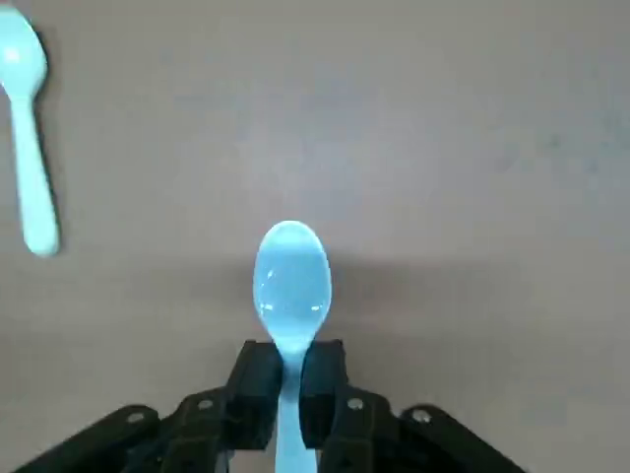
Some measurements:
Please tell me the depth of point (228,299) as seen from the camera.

It's about 10.4 in away.

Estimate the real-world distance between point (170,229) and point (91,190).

About 2.4 in apart.

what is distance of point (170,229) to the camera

The camera is 10.3 in from point (170,229).

